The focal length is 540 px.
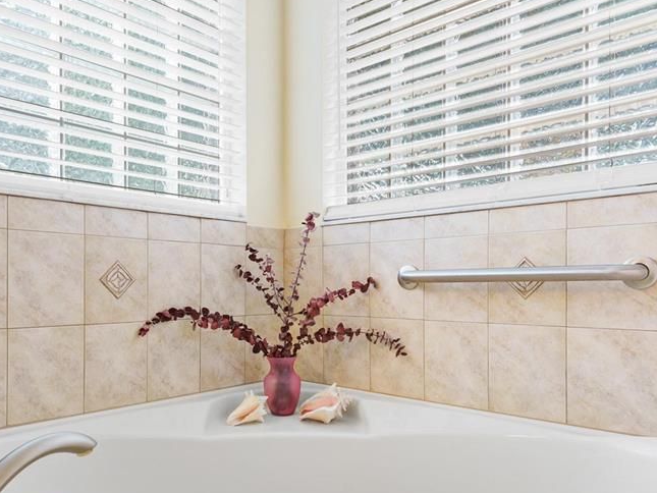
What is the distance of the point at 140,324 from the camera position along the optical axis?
1.44 meters

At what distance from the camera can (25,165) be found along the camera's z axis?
1297mm

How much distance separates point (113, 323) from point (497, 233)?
1.03 m

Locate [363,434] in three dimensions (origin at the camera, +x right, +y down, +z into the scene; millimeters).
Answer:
(82, 457, 1298)

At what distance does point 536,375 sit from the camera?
135 centimetres

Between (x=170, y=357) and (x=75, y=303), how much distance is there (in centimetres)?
32

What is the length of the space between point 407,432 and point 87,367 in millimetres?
820

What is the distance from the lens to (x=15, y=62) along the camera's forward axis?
4.28 ft

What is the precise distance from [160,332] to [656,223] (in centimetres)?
123

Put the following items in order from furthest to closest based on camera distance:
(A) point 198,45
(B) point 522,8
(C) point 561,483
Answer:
(A) point 198,45
(B) point 522,8
(C) point 561,483

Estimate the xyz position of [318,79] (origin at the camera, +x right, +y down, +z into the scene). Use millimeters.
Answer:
(-40, -561, 1886)

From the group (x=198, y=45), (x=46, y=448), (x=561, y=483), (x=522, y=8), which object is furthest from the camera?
(x=198, y=45)

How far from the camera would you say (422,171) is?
5.30 feet

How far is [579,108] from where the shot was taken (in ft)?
4.46

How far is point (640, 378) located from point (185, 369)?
1.14 m

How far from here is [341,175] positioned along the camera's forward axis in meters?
1.82

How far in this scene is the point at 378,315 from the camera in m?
1.65

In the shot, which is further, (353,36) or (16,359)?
(353,36)

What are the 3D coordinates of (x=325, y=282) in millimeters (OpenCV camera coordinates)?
(-14, 121, 1783)

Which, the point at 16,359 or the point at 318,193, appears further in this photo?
the point at 318,193

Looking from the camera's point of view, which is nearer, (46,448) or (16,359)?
(46,448)

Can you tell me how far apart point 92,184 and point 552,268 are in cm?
117

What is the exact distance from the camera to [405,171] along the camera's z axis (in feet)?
5.44
